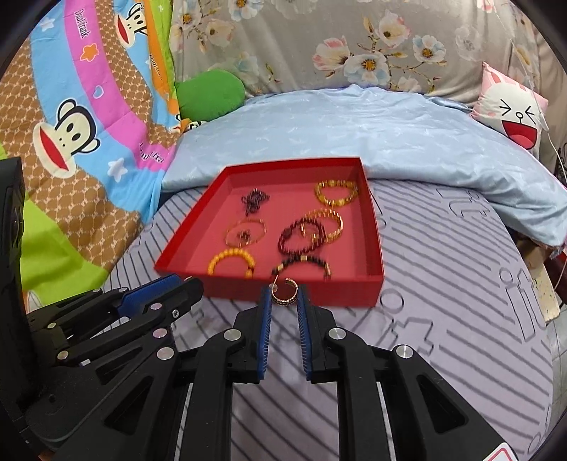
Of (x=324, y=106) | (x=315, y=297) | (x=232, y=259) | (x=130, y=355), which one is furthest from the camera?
(x=324, y=106)

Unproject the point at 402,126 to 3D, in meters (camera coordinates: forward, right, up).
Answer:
(0.466, 0.313, 0.296)

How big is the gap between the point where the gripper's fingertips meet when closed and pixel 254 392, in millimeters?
106

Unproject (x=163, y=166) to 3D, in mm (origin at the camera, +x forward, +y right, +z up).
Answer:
(463, -300, 179)

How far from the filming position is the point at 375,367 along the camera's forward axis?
65 mm

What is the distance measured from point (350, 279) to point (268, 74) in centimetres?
109.1

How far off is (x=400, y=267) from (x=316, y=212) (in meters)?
0.140

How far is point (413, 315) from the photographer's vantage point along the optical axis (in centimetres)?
17.9

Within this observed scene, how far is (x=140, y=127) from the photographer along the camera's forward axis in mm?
472

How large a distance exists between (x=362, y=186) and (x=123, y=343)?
12.48 inches

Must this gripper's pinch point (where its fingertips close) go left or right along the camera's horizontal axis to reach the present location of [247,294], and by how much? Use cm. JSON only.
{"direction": "left", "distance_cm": 3.9}

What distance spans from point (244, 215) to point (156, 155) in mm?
391

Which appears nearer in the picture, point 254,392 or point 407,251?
point 254,392

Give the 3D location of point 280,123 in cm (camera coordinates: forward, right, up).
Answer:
(57.1, -1.3, 33.0)

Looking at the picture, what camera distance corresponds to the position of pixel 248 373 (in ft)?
0.211

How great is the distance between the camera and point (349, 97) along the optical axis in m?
0.733

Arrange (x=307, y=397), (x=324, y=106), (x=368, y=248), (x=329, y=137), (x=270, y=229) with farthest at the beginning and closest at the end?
(x=324, y=106) > (x=329, y=137) > (x=270, y=229) > (x=368, y=248) > (x=307, y=397)

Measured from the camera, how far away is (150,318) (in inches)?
3.32

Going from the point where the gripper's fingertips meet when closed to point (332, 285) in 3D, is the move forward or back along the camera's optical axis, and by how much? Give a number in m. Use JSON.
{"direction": "forward", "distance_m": 0.046}

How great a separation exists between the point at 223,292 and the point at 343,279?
4.91 inches

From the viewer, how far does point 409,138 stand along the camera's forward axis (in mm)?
405

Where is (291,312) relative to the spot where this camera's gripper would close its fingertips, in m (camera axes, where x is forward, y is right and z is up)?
(0.081, 0.005, -0.037)

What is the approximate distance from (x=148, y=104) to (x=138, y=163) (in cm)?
23.4

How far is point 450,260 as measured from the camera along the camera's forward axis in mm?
210

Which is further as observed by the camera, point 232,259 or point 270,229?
point 270,229

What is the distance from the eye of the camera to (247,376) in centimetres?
6.5

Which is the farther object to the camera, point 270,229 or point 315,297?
point 270,229
